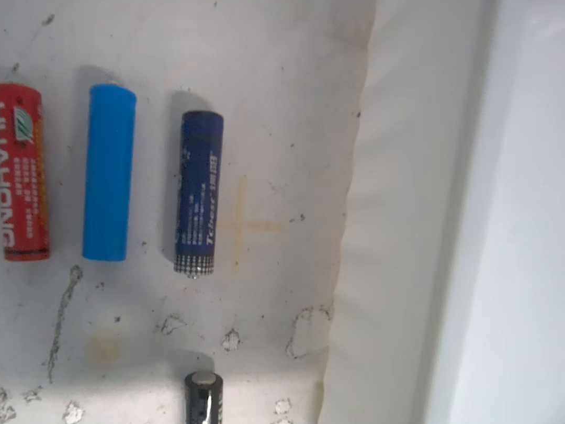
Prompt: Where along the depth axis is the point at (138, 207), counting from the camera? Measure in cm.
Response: about 11.3 centimeters

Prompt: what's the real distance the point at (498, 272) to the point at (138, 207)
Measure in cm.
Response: about 13.7 centimeters

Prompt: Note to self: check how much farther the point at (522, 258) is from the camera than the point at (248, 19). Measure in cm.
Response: about 3.3 centimeters

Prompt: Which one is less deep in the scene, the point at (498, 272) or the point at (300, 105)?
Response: the point at (300, 105)

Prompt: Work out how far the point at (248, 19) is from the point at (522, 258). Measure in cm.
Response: about 13.1 centimeters

